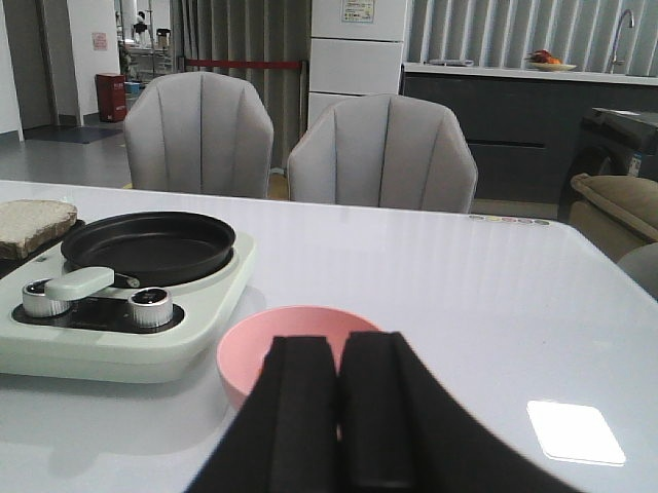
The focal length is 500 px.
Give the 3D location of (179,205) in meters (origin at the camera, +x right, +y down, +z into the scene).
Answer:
(-0.250, -0.049, 0.864)

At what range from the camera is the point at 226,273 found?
48.4 centimetres

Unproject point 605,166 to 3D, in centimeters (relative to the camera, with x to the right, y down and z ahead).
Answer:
(101.7, -24.7, 186.3)

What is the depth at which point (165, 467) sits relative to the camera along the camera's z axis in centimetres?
34.1

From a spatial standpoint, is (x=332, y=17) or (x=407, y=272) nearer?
(x=407, y=272)

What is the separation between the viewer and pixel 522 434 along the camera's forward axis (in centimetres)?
38.5

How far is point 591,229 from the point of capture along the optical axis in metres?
1.51

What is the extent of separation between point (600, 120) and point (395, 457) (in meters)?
2.25

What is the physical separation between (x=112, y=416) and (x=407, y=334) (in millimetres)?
278

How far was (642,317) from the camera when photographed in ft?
1.88

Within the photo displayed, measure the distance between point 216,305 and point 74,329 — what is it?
0.11 m

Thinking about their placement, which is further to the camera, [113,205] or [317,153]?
[317,153]

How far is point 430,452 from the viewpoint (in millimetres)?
72

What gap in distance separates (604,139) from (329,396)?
84.93 inches

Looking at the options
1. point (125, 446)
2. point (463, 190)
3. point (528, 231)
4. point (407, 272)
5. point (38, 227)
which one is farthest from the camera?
point (463, 190)

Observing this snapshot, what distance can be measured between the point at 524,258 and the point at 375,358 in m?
0.67

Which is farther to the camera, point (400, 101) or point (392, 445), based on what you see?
point (400, 101)

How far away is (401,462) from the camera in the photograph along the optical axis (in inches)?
3.05

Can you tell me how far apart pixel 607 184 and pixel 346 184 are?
80.3cm

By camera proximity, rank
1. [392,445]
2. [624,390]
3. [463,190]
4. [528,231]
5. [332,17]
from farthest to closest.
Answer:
[332,17] → [463,190] → [528,231] → [624,390] → [392,445]

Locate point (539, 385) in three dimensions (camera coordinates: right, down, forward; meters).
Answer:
(0.186, 0.132, 0.445)

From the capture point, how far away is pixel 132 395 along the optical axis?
0.41 meters

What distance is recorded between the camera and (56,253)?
514mm
